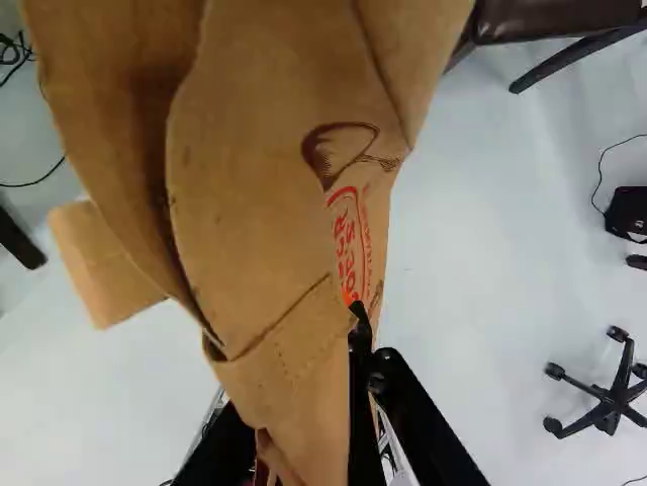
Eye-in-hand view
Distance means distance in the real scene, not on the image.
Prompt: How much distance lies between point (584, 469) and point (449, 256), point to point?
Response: 1752 millimetres.

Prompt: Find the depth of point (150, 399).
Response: 1046 millimetres.

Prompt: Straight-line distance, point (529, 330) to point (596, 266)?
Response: 418 millimetres.

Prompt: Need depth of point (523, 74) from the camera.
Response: 861 millimetres.

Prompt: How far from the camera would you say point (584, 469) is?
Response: 1394 millimetres.

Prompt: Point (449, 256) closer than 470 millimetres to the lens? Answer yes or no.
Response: No.

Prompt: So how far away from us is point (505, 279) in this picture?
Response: 1051 millimetres.

